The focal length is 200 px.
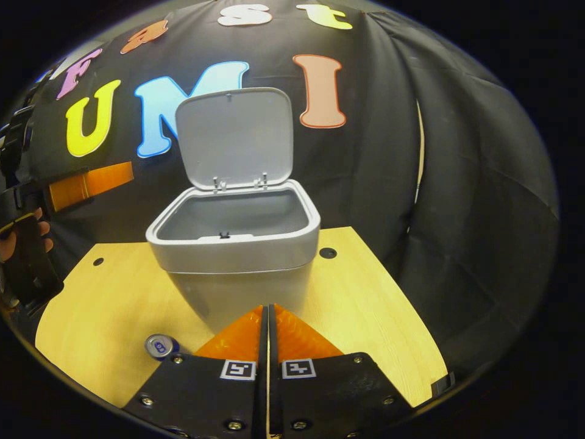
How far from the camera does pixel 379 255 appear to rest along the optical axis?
720mm

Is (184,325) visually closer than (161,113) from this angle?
Yes

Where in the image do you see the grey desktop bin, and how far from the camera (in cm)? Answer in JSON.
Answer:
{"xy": [235, 247], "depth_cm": 17.7}

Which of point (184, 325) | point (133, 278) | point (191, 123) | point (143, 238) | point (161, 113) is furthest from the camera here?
point (143, 238)

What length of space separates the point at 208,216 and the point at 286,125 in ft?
0.77

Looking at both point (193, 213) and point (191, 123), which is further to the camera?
point (193, 213)

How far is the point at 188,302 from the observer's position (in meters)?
0.22

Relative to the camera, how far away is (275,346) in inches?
3.24

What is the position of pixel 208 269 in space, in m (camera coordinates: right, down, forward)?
(-0.088, 0.059, 0.185)

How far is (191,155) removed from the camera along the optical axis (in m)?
0.28

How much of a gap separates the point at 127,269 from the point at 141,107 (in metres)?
0.58

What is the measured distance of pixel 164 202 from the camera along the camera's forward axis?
51.0 cm

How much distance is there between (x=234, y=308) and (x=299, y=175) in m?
0.45

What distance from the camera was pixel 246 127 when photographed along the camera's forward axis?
269 millimetres

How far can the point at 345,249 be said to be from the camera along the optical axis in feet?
1.86

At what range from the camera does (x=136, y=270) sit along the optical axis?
440 millimetres

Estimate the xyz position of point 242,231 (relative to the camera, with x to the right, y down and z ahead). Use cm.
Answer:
(-10.1, 2.7, 38.3)

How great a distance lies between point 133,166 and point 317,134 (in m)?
0.56

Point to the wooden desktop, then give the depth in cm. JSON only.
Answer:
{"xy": [363, 305], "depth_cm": 36.8}

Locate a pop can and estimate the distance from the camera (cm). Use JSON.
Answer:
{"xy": [161, 346], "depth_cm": 17.6}
